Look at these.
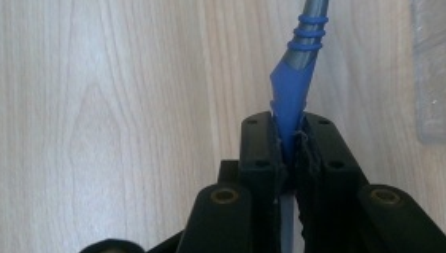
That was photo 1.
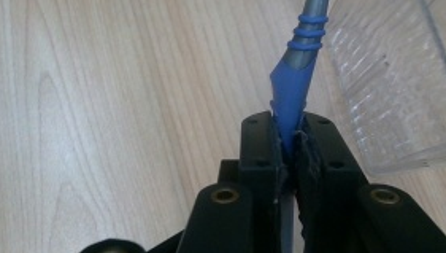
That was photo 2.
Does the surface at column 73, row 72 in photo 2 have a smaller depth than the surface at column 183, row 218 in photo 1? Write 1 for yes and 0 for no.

0

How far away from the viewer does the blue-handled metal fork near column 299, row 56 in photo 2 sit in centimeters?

9.0 centimeters

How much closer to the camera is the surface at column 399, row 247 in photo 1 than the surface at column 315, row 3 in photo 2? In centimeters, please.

3.2 centimeters

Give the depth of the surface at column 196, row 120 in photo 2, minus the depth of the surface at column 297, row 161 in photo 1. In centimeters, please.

9.5 centimeters

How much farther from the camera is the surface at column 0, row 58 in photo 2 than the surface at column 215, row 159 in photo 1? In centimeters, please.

3.1 centimeters

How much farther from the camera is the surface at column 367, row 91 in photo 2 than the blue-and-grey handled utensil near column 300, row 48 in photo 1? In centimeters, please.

8.0 centimeters

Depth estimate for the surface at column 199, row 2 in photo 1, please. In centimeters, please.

16.5 centimeters

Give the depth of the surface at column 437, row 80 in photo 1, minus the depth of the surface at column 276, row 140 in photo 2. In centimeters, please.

5.9 centimeters

